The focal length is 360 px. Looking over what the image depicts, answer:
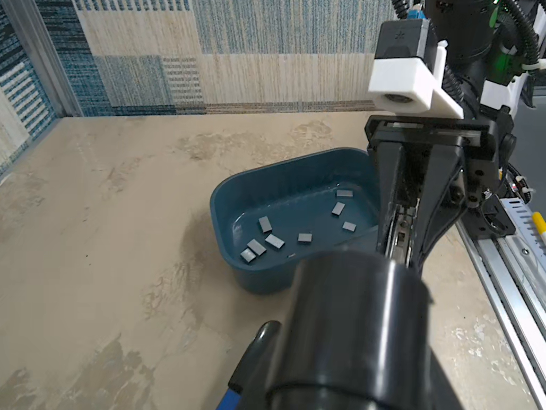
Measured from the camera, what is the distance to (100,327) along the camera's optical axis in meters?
0.47

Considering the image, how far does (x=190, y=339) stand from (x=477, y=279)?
35.6cm

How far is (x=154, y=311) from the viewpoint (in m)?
0.48

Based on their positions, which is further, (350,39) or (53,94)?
(53,94)

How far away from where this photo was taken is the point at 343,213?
54.3 cm

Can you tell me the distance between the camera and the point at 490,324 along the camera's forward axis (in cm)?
40.3

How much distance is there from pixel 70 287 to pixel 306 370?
516 mm

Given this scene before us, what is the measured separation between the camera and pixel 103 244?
1.838ft

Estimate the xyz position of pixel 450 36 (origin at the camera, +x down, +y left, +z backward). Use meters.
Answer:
(-0.121, -0.135, -0.240)

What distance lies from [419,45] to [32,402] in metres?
0.47

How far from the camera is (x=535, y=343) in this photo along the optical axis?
38.2cm

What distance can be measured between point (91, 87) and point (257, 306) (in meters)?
0.63

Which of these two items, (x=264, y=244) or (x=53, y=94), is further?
(x=53, y=94)

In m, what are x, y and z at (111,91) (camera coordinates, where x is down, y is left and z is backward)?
(-0.236, 0.339, -0.836)

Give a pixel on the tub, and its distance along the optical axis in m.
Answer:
[292, 168], 0.543 m

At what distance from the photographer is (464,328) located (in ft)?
1.33

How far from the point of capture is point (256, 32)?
0.71 metres

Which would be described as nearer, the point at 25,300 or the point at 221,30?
the point at 25,300

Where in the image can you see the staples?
(276, 240)
